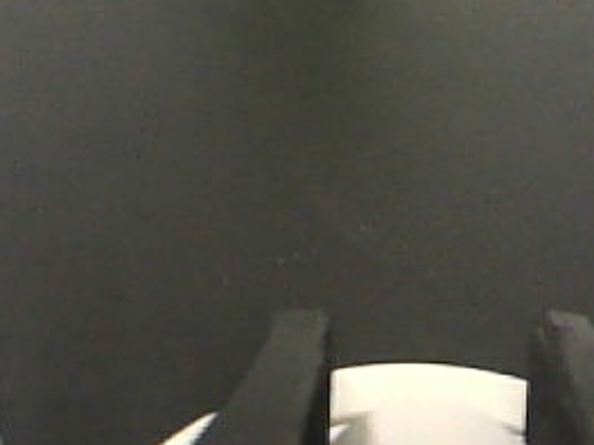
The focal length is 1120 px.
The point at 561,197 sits 64.5 cm from the camera.
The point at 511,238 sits 61.0 cm from the camera.
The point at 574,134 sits 70.9 cm from the camera.
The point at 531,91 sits 75.9 cm from the camera.
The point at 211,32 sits 83.0 cm from the camera.
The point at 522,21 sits 86.2 cm from the camera.
